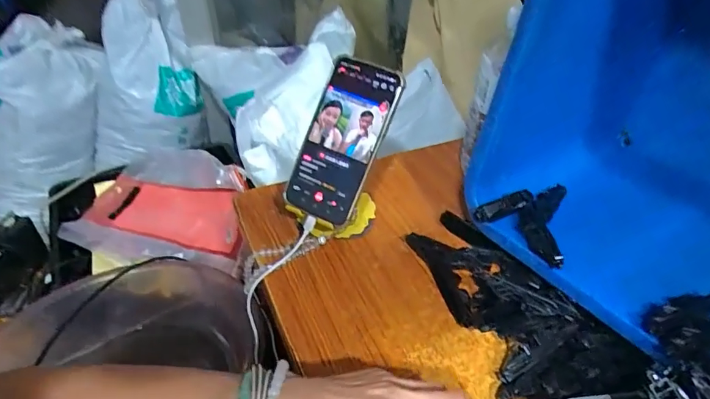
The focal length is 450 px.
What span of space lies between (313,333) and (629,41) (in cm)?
44.6

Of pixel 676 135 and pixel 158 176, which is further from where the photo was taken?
pixel 158 176

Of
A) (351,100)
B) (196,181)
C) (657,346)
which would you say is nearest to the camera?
(657,346)

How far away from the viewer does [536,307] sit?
1.295 feet

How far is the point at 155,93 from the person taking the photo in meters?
1.072

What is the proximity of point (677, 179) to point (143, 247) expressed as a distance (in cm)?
88.6

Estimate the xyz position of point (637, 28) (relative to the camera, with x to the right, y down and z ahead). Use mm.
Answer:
(296, -179, 472)

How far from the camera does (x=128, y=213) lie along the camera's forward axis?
94.9 cm

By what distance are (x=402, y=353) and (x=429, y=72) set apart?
2.118 ft

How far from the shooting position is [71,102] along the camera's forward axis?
1.142 metres

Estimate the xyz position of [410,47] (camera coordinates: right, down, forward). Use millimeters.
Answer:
(145, -393, 1166)

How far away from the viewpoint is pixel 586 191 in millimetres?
502

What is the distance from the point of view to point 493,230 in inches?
17.05

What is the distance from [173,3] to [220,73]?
0.626 ft

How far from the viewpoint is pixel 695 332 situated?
0.338 m

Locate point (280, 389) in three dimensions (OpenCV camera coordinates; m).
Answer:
(-0.049, 0.126, 0.300)

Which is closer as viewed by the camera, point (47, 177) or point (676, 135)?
point (676, 135)

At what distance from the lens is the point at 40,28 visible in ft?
3.753

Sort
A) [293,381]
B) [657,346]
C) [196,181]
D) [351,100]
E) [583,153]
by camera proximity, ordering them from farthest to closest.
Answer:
[196,181] > [583,153] > [351,100] > [657,346] > [293,381]

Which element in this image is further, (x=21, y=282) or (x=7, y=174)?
(x=7, y=174)

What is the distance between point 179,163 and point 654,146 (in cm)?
85.6

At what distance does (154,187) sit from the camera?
3.221ft

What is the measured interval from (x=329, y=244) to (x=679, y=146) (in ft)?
1.471
